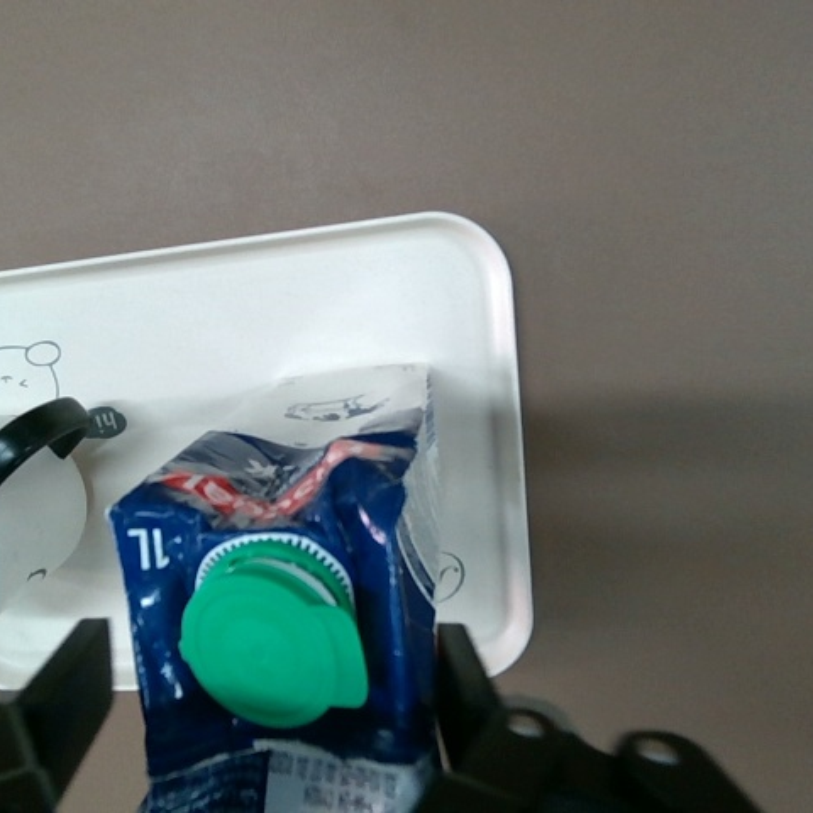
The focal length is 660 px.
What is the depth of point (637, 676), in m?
0.313
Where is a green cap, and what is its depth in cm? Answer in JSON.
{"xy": [270, 630], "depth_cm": 11.3}
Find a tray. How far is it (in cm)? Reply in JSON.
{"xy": [160, 334], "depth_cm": 31.6}
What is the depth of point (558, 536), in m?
0.307
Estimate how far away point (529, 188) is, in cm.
28.2
